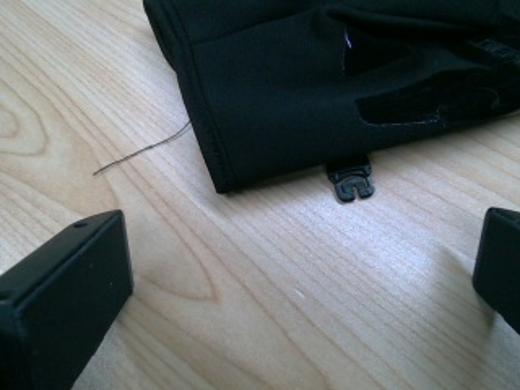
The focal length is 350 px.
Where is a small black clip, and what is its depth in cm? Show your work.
Location: (350, 171)
Edge pixels: (334, 183), (369, 176)
Apparent span = sqrt((369 - 334)^2 + (183 - 176)^2) = 36 px
Actual span ≈ 1.1 cm
Distance from the camera = focal length * actual span / apparent span = 350 * 1.1 / 36 = 10.7 cm
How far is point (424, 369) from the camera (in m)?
0.087
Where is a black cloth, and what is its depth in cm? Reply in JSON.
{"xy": [320, 82], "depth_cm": 11.4}
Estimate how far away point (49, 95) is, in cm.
12.6
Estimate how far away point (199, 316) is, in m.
0.092
